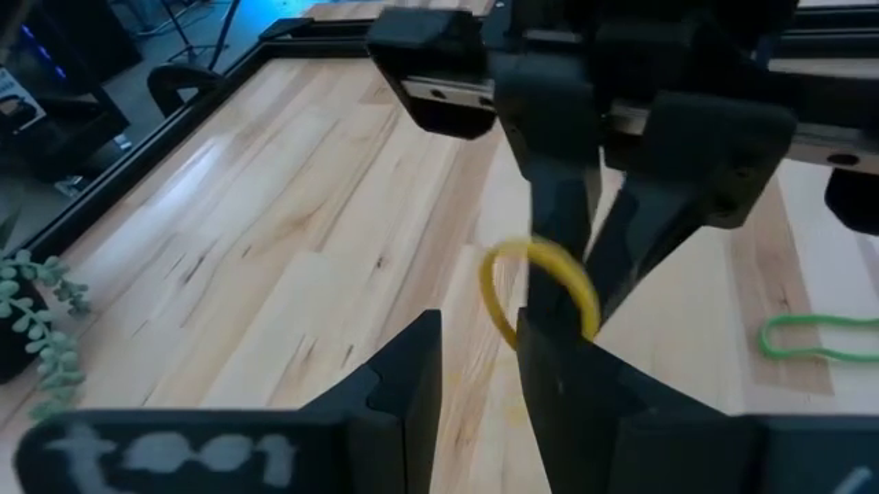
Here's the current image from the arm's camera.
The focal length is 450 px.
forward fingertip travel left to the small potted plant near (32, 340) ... 6.5 inches
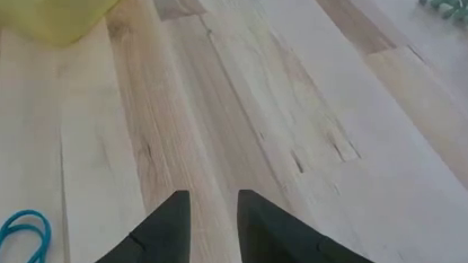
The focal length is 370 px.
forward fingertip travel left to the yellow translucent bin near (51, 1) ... 7.6 inches
